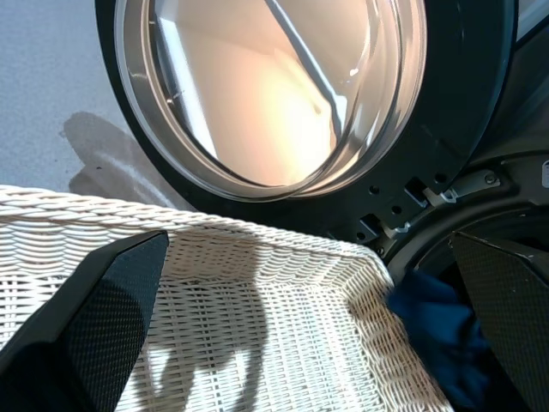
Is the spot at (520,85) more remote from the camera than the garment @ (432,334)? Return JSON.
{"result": false}
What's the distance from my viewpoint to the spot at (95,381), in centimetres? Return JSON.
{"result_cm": 7.0}
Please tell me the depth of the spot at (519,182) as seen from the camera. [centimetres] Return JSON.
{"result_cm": 30.6}
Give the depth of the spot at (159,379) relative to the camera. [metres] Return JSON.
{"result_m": 0.231}
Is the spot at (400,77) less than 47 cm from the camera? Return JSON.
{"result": true}
